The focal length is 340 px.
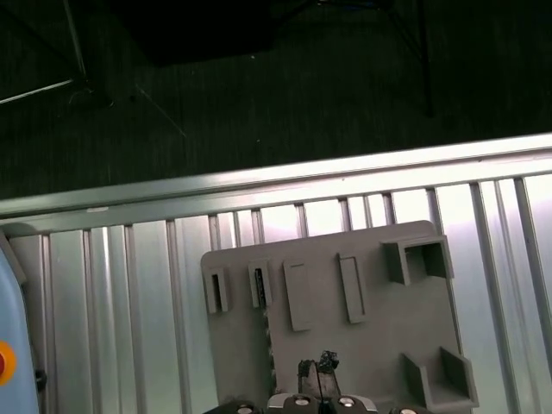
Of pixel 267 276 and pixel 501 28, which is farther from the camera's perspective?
pixel 501 28

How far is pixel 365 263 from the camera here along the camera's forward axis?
29.4 cm

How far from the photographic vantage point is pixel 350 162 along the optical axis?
0.30 metres

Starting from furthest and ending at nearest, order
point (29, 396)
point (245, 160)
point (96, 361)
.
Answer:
point (245, 160), point (96, 361), point (29, 396)

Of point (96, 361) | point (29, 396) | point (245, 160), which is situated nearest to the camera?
point (29, 396)

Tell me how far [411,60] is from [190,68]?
0.73 meters

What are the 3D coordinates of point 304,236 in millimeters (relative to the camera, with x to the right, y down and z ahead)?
(25, 23, 302)

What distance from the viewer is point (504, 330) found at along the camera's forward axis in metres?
0.29

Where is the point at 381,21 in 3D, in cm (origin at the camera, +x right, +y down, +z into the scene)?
(35.4, -63.2, 113.2)

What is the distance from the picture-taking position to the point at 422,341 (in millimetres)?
289

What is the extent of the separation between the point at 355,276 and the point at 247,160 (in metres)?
0.85

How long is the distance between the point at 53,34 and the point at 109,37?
8.00 inches

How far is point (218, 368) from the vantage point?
291 mm

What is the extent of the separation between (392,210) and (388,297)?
0.08 metres

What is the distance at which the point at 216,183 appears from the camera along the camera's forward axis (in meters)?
0.31

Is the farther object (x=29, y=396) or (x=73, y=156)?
(x=73, y=156)

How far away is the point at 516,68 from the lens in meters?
1.10

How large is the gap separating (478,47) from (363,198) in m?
1.13

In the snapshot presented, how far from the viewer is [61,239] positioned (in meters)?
0.30

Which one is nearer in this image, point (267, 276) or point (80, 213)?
point (267, 276)

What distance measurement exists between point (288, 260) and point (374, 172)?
112mm

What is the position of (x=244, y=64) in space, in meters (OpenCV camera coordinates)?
(-0.105, -0.488, 1.134)

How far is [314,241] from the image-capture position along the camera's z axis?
29.5cm
